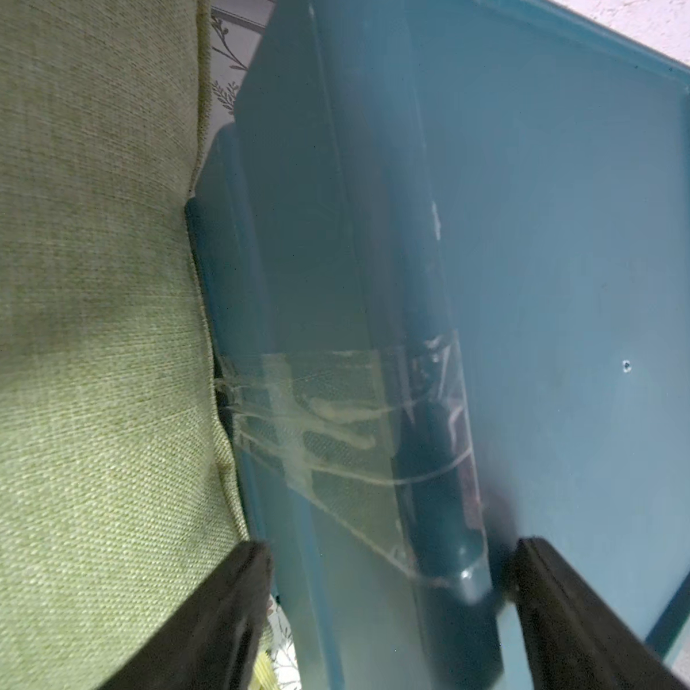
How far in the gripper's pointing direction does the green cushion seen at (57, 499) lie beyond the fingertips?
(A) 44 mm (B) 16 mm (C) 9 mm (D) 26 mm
(D) 26 mm
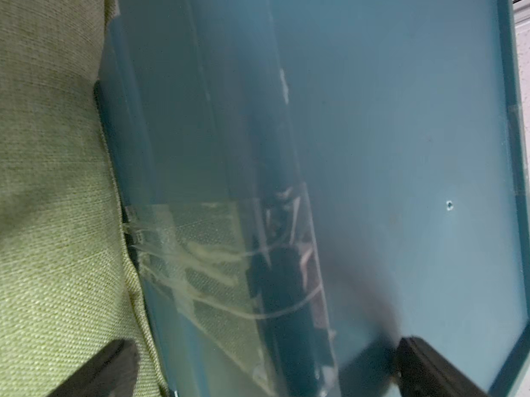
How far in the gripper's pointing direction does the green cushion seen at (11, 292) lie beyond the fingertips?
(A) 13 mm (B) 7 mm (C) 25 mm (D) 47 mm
(C) 25 mm
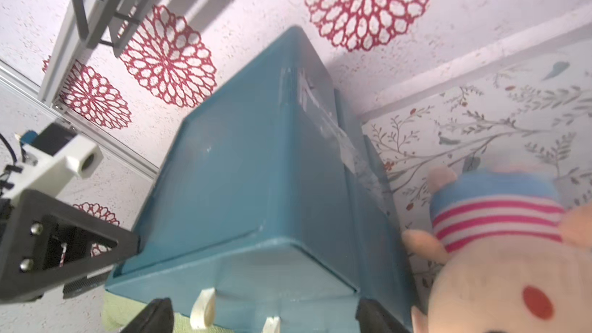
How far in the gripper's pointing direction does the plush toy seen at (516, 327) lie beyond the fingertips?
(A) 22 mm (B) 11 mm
(A) 22 mm
